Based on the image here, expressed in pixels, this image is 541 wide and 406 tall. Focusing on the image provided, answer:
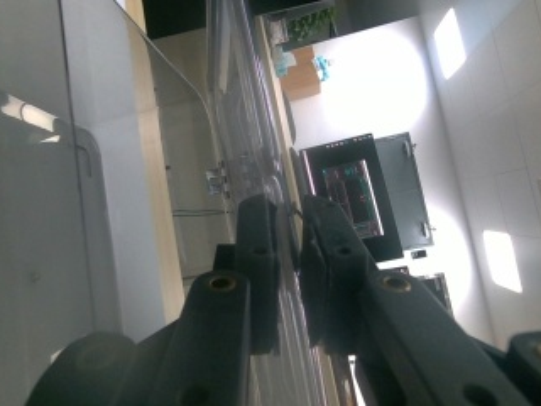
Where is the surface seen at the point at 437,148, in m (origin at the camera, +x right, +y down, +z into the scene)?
(1.801, -0.596, 4.048)

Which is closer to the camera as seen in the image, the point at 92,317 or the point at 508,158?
the point at 92,317

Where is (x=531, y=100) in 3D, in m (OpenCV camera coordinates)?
(1.895, -0.744, 2.731)

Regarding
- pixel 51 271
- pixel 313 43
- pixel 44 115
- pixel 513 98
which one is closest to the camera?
pixel 51 271

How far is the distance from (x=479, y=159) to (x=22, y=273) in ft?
13.105

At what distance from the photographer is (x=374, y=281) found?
71mm

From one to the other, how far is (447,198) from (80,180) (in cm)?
426.4

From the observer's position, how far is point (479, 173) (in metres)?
3.605

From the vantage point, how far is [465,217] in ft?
13.036

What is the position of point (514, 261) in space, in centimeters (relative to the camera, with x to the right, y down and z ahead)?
(216.3, 51.7, 333.2)

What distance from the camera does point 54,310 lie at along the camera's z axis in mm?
217

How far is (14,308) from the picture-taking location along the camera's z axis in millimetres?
190

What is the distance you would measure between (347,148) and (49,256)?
167.7cm

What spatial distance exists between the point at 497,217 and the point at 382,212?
232.1 cm

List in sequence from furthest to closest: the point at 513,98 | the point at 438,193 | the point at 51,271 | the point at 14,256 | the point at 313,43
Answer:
the point at 313,43 > the point at 438,193 > the point at 513,98 > the point at 51,271 > the point at 14,256

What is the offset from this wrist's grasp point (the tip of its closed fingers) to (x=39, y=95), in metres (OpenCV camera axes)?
(-0.154, -0.076, 0.118)

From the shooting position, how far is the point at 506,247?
11.155 feet

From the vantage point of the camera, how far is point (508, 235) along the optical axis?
3346 mm

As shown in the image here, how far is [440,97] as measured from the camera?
4.032 meters

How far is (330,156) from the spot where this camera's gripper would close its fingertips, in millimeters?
1732

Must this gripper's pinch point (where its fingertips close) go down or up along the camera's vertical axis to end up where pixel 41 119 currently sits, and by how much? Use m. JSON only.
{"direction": "up", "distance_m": 0.063}

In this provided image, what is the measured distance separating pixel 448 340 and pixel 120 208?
11.79 inches

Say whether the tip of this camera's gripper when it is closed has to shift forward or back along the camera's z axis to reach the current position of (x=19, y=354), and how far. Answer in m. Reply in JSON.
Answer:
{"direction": "forward", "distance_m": 0.075}

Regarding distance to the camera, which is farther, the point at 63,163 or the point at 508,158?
the point at 508,158

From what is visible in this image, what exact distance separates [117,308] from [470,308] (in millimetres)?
4410

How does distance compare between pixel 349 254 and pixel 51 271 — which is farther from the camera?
pixel 51 271

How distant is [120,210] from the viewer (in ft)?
1.020
